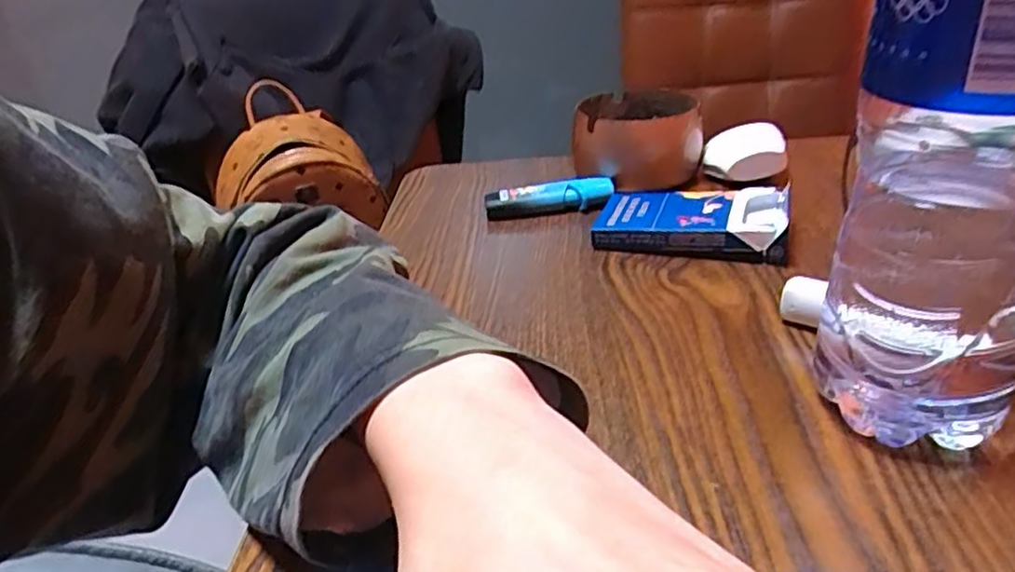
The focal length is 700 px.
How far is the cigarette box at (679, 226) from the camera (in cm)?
39.9
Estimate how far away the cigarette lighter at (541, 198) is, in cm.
45.0
